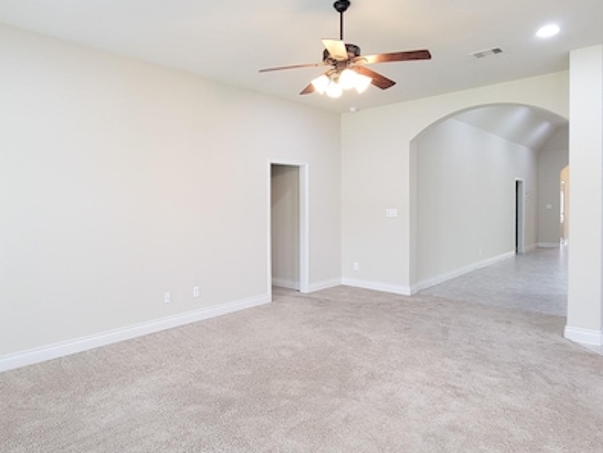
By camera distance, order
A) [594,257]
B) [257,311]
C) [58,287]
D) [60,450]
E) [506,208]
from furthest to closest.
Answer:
[506,208] → [257,311] → [594,257] → [58,287] → [60,450]

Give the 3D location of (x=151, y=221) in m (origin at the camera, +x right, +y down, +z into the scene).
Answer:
(-1.65, -0.05, 4.30)

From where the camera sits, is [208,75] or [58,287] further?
[208,75]

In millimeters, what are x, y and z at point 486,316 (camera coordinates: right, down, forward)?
(2224, 1104, 5586)

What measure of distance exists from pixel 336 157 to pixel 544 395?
4569mm

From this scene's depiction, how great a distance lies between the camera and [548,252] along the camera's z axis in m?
12.6

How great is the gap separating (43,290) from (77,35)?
233 cm

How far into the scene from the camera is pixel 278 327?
4793mm

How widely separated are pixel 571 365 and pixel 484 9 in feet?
10.1

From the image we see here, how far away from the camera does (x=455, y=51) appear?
4346mm

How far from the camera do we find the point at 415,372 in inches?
145

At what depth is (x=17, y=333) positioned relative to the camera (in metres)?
3.30

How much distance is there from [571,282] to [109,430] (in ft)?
15.0

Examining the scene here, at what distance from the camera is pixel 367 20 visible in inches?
136

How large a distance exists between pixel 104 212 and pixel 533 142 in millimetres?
12238

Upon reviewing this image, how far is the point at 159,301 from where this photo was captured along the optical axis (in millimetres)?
4436

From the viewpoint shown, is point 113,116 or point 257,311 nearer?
point 113,116

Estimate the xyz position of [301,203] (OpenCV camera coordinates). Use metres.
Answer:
(-0.06, -0.37, 6.50)

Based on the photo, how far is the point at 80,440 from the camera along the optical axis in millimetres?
2395

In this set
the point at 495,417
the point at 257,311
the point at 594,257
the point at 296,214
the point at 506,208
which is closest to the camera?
the point at 495,417

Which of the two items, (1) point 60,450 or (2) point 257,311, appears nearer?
(1) point 60,450

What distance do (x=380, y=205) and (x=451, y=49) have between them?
115 inches

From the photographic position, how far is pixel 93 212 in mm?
3780
